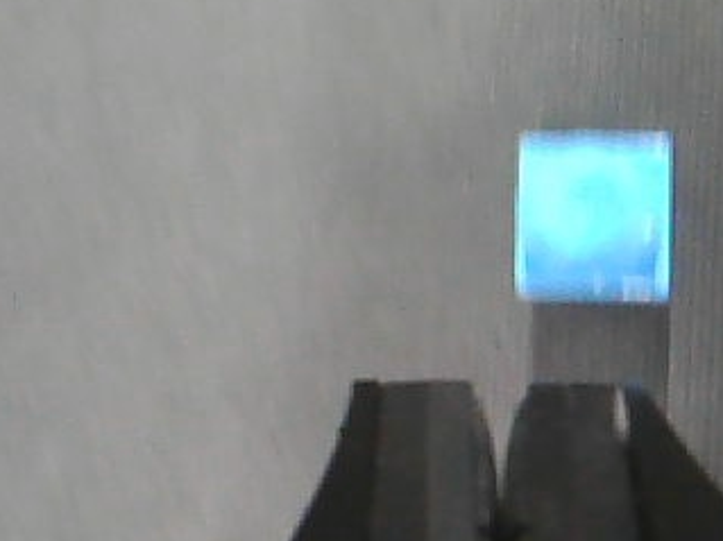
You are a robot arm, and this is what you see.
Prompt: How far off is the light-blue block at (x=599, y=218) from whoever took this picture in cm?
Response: about 22.3 centimetres

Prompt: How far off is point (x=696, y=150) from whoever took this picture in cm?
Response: about 25.6 centimetres

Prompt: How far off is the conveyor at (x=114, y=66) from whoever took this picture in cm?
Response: about 29.4 centimetres

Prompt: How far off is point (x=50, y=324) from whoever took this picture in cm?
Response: about 29.3 centimetres

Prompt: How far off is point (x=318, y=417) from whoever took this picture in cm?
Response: about 27.4 centimetres

